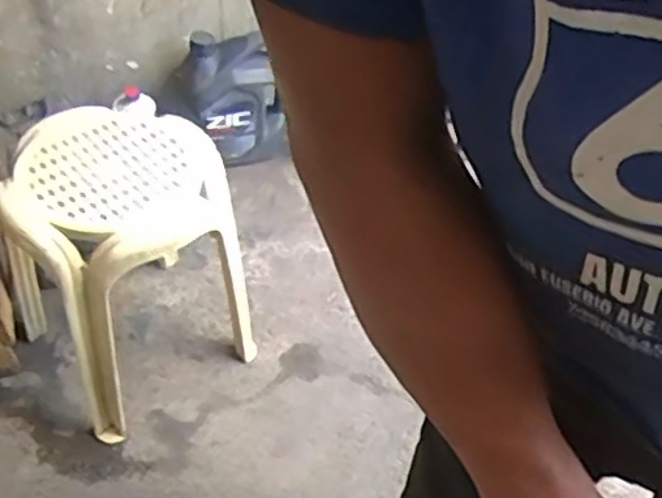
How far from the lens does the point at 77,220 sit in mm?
1017

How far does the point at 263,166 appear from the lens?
1.689m

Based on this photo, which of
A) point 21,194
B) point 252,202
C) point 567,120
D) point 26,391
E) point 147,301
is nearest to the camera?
point 567,120

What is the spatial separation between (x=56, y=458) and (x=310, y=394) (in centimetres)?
43.7

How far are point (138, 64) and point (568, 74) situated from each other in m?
1.451

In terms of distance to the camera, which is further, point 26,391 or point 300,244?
point 300,244

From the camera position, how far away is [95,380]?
46.23 inches

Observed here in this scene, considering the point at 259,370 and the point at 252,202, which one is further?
the point at 252,202

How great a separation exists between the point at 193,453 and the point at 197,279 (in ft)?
1.195

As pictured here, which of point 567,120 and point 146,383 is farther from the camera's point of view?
point 146,383

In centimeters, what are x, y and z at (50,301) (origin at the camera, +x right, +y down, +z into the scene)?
(-50.8, 9.6, 136.8)

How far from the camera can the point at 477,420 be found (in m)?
0.400

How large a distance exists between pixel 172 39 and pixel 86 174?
56.8 centimetres

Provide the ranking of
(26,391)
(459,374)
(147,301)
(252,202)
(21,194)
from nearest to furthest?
1. (459,374)
2. (21,194)
3. (26,391)
4. (147,301)
5. (252,202)

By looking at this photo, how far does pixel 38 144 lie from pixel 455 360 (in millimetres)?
874

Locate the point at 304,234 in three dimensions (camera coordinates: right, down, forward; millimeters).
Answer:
(-52, -29, 1471)

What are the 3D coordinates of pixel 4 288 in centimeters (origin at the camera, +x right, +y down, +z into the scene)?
(-55.1, 6.7, 127.9)

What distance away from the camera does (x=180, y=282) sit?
147.2 centimetres

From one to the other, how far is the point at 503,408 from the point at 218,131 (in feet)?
4.306

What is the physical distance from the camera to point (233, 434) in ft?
4.228

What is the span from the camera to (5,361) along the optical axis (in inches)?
50.46

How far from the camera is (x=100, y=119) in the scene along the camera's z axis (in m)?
1.152

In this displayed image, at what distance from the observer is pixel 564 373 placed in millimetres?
448
